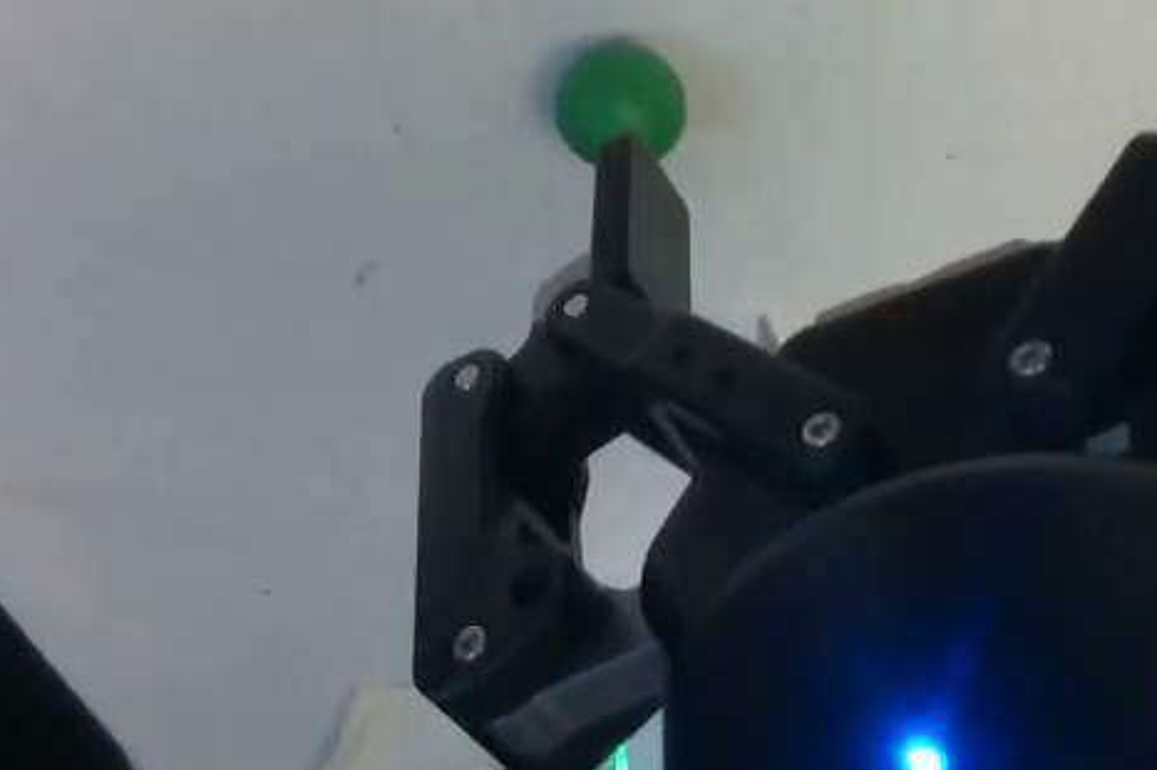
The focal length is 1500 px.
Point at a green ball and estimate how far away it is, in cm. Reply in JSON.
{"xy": [621, 88], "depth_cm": 48.7}
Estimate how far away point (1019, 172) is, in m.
0.562
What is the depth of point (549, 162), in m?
0.545
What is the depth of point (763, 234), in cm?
57.5
